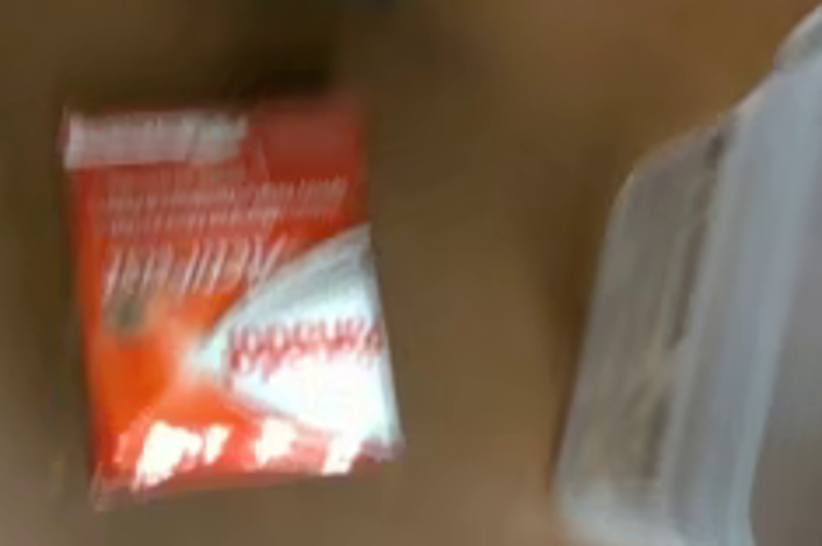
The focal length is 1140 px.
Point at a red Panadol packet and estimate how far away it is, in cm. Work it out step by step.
Position in the image: (229, 306)
Edges: (213, 110), (248, 476)
Apparent size = sqrt((248 - 213)^2 + (476 - 110)^2) = 368 px
True size: about 8.3 cm
Distance = focal length * true size / apparent size = 1140 * 8.3 / 368 = 25.7 cm
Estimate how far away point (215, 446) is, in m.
0.25
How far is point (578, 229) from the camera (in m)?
0.32
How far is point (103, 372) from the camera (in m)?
0.25
